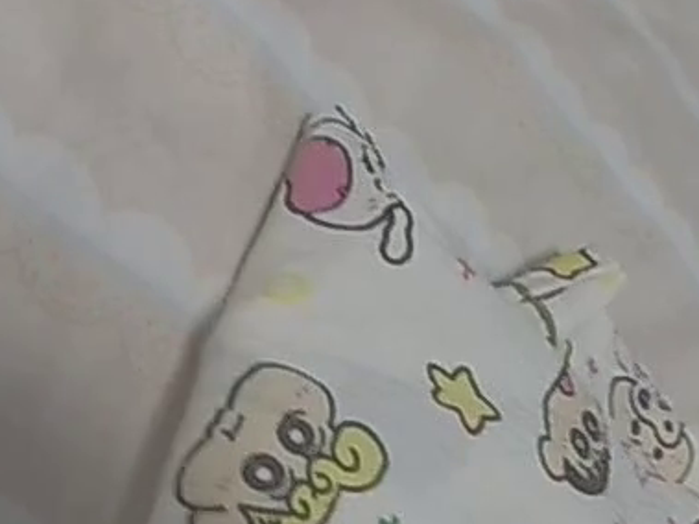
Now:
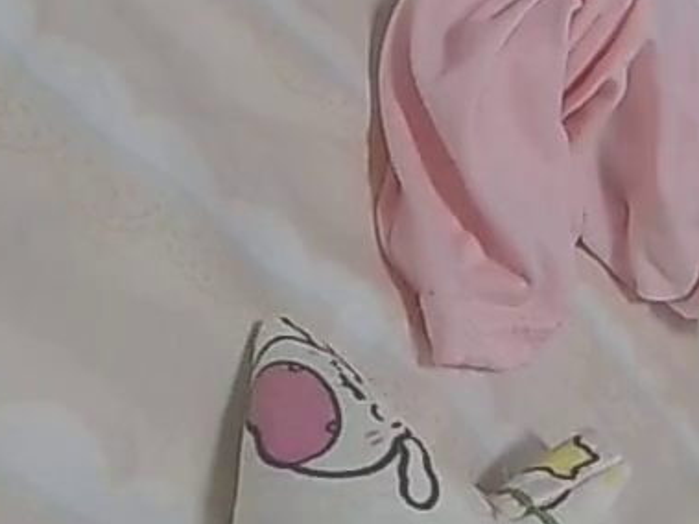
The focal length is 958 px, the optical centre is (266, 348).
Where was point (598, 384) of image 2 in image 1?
out of view
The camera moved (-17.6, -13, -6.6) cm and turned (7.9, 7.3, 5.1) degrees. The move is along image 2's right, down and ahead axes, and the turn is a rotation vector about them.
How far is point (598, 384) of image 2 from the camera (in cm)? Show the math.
Same point in image 1: out of view, so can't triangulate
Depth by eye ≈ 33.5 cm
